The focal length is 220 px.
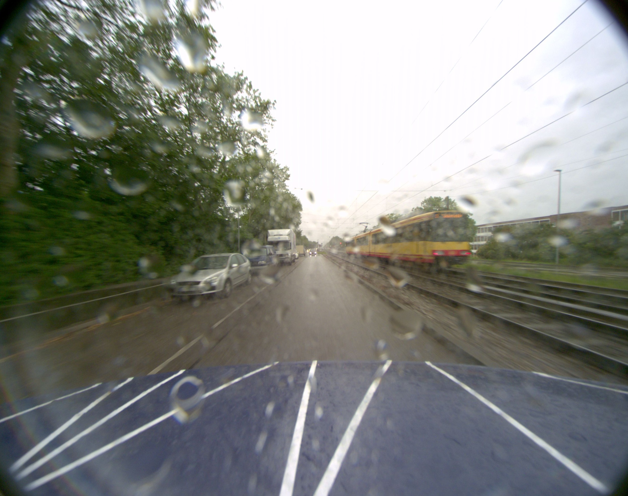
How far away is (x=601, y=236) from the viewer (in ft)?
69.6

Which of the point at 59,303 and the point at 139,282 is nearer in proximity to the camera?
the point at 59,303

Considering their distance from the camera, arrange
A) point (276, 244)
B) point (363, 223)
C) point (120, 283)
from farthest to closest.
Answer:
point (363, 223) → point (276, 244) → point (120, 283)

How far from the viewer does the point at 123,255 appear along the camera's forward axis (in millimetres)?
9252

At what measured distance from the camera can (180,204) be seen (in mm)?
14062

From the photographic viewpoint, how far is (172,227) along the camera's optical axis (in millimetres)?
13226

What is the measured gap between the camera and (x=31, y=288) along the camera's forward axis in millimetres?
6480

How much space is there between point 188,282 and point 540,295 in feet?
38.7

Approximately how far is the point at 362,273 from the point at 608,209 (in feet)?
315

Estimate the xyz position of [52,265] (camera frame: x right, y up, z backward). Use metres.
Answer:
(-8.45, -0.47, -7.10)

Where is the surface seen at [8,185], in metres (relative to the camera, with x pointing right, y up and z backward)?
(-9.41, 2.00, -6.78)

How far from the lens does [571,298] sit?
712cm

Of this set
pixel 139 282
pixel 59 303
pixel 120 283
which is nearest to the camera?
pixel 59 303

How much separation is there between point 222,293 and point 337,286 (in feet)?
15.7

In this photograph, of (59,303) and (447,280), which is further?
(447,280)

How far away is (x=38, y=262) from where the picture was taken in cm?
676

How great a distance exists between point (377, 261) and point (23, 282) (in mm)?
23504

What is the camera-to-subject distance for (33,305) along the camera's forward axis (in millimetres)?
6262

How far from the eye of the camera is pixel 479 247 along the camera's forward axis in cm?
1075

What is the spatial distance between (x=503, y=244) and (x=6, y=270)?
177 ft

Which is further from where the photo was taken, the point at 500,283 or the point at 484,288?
the point at 500,283

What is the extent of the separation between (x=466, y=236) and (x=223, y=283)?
12739 millimetres

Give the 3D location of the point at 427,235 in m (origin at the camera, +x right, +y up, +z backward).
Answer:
(6.22, 0.84, -12.23)
